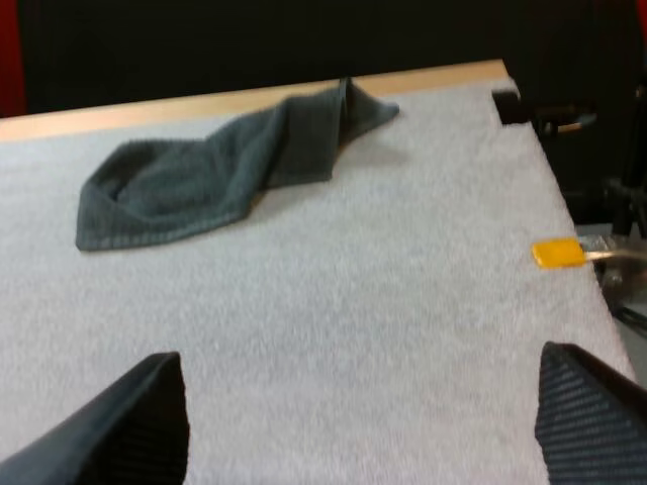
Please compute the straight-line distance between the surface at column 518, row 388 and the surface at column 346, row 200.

Just about 25.2 cm.

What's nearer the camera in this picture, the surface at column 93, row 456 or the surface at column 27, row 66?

The surface at column 93, row 456 is closer.

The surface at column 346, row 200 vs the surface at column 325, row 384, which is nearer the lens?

The surface at column 325, row 384.

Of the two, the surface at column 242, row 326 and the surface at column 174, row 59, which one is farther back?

The surface at column 174, row 59 is deeper.

